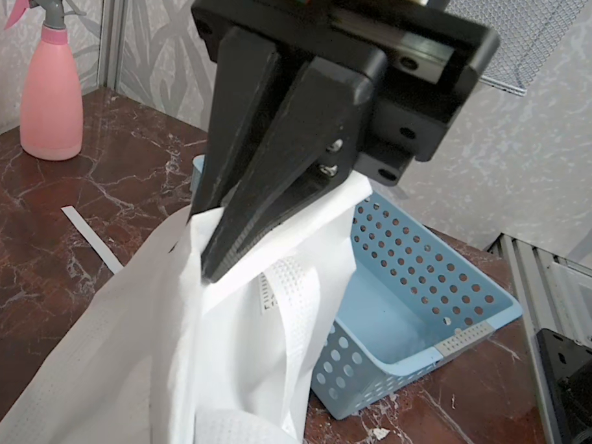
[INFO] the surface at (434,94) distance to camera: 0.175m
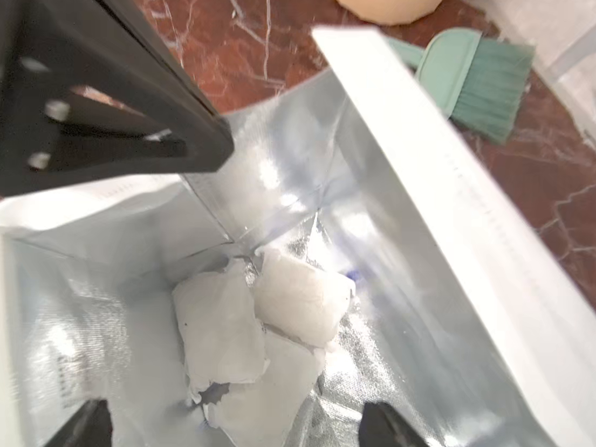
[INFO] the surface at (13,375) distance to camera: 0.117m
